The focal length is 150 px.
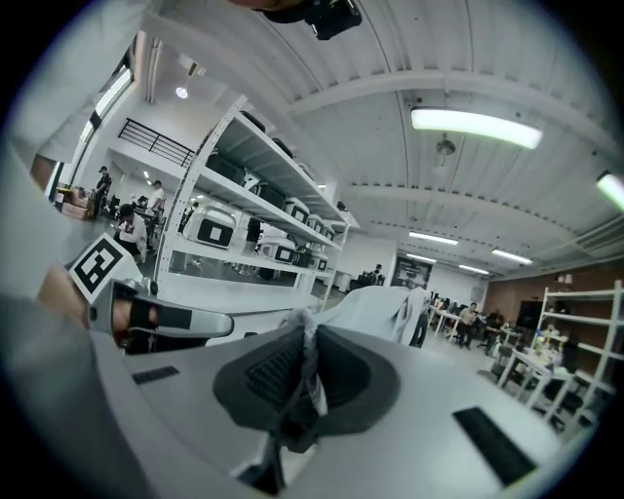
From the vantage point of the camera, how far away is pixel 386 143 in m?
1.643

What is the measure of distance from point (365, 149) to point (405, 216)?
2.274 metres

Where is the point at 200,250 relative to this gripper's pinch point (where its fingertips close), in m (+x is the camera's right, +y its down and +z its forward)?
(-0.659, -0.051, 0.638)

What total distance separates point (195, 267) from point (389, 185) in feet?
14.047

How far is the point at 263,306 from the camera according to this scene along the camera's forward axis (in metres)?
1.260

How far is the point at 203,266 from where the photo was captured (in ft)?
9.379

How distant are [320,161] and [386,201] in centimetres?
181.1

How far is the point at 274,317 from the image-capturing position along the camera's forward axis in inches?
79.92

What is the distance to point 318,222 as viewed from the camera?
180.4 centimetres

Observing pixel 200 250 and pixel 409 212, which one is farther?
pixel 409 212

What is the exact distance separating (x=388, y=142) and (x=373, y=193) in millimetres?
1162

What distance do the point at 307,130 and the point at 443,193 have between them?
2482 mm

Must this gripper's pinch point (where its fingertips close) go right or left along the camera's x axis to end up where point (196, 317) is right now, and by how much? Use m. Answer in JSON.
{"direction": "left", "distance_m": 0.115}

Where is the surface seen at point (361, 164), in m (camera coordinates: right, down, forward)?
(0.829, -1.498, 2.272)

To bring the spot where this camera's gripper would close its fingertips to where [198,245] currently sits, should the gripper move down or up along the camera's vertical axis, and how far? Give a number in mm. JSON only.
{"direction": "up", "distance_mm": 88}

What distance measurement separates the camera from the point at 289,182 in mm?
1471

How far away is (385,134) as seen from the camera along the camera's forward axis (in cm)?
149.6

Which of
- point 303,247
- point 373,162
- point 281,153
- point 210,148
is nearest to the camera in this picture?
point 210,148

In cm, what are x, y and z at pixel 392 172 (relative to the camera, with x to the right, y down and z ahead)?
(134.3, -133.7, 215.4)

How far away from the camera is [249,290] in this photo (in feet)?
4.954

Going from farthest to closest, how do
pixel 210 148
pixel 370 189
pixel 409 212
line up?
1. pixel 409 212
2. pixel 370 189
3. pixel 210 148

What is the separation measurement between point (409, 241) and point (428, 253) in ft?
2.748

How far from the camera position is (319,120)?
1.601 metres

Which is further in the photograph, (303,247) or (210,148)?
(303,247)

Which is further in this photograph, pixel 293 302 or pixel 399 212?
pixel 399 212

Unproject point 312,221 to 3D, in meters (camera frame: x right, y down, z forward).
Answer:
(-0.010, -0.340, 1.708)

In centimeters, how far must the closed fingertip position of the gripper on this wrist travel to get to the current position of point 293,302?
168.7
